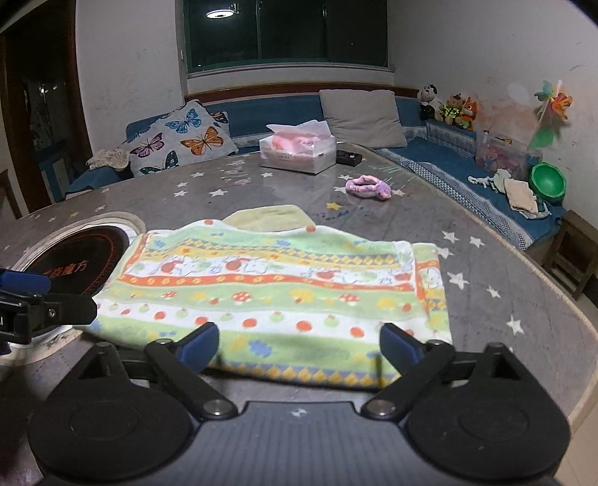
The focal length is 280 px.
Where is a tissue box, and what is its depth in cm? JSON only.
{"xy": [299, 149], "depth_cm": 45.6}
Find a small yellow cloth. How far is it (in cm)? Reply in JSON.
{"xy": [269, 218], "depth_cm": 30.8}
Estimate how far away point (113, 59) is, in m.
1.23
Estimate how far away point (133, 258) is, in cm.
25.9
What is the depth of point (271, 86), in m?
1.92
